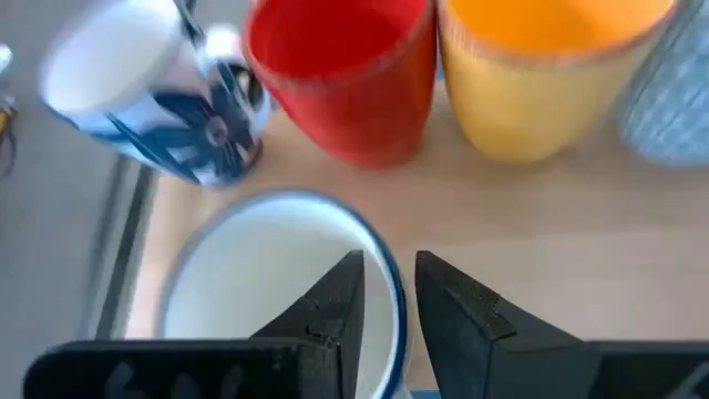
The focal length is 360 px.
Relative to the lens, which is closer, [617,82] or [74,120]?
[617,82]

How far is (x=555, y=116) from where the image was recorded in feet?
0.496

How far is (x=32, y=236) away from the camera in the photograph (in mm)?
1876

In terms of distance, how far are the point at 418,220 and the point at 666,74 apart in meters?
0.136

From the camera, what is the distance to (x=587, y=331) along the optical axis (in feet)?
0.586

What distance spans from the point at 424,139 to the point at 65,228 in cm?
222.8

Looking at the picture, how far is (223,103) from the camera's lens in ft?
0.686

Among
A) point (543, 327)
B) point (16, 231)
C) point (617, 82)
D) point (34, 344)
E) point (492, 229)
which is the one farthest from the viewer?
point (16, 231)

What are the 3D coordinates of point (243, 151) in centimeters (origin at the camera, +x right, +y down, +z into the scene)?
(-7.8, -3.5, 24.3)

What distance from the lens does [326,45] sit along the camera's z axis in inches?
8.10

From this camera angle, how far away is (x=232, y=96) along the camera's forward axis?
216 mm

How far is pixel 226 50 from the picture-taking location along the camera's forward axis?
0.180 meters

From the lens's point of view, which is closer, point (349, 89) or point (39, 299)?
point (349, 89)

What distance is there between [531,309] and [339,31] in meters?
0.186

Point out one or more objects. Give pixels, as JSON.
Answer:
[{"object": "white blue-rimmed mug", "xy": [266, 304]}]

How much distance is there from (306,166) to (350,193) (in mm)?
42

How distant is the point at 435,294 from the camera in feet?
0.268

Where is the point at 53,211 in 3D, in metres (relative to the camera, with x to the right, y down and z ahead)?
(-1.631, 0.042, 1.904)
